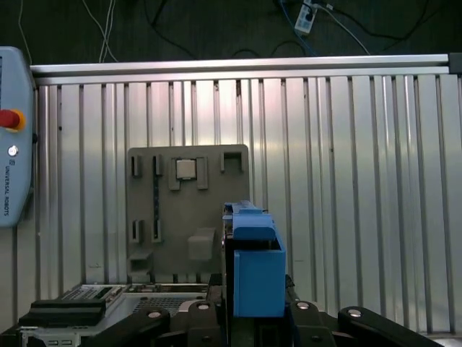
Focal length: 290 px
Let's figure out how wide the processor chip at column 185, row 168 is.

It measures about 3.3 cm.

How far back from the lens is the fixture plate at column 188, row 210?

About 49.0 cm from the camera.

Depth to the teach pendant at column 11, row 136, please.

Roughly 46.2 cm from the viewpoint.

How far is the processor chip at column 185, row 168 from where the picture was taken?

I'd estimate 48.4 cm.

